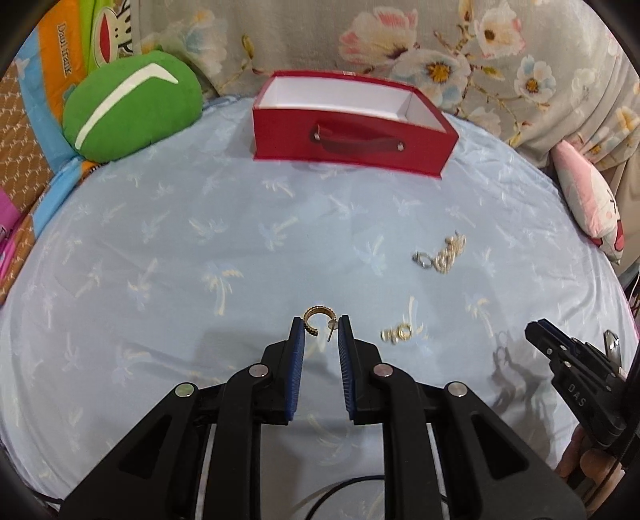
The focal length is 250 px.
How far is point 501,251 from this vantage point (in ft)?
0.93

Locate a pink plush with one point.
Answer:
(592,208)

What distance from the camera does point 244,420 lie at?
0.165 ft

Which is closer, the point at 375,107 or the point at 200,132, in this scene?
the point at 200,132

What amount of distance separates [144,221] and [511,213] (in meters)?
0.59

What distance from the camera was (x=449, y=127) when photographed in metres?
0.34

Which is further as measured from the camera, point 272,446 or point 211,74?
point 211,74

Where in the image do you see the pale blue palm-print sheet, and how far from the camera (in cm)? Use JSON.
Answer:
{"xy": [168, 248], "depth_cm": 23.3}

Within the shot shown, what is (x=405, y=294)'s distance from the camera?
0.23 metres

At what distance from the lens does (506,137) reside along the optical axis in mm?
534

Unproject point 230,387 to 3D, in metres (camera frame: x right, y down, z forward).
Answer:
(-0.027, 0.038, 0.063)

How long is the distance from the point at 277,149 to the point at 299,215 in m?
0.14

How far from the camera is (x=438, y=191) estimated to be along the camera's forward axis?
355mm

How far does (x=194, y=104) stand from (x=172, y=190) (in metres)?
0.32

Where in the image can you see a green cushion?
(132, 108)

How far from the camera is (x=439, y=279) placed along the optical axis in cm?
24.2

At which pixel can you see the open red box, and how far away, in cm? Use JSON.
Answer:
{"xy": [352, 132], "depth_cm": 32.5}

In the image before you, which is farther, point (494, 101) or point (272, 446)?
point (494, 101)

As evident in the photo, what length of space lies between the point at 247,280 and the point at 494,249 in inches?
12.63

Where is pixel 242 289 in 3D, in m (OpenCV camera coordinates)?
(-0.070, 0.027, 0.213)

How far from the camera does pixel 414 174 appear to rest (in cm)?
38.1
